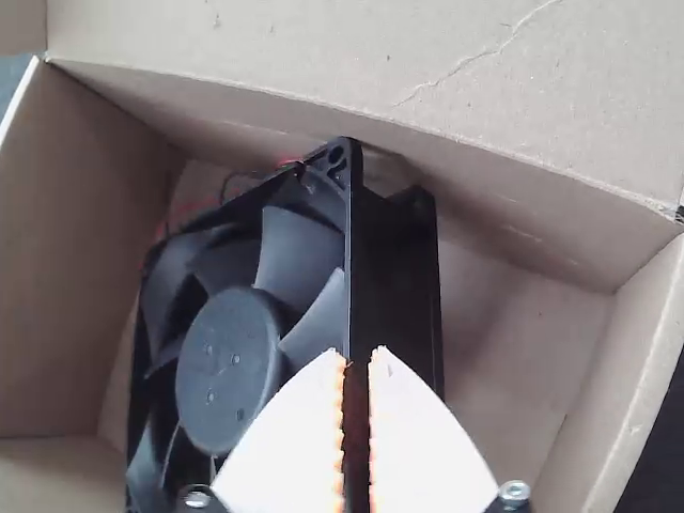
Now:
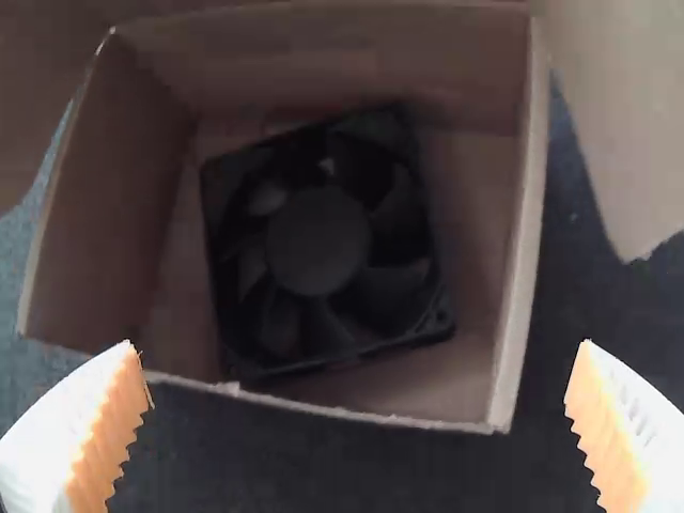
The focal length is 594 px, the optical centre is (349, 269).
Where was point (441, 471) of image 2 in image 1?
out of view
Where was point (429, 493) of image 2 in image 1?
out of view
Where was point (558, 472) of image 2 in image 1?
out of view
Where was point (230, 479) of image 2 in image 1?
out of view
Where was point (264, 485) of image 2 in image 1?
out of view
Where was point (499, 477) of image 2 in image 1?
out of view
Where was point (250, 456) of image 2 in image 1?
out of view
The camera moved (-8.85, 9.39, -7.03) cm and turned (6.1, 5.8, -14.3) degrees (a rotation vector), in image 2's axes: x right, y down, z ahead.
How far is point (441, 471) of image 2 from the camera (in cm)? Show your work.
In image 1: out of view, so can't triangulate
Depth by eye ≈ 23.5 cm
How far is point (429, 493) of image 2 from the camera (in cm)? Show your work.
In image 1: out of view, so can't triangulate
Depth by eye ≈ 23.3 cm
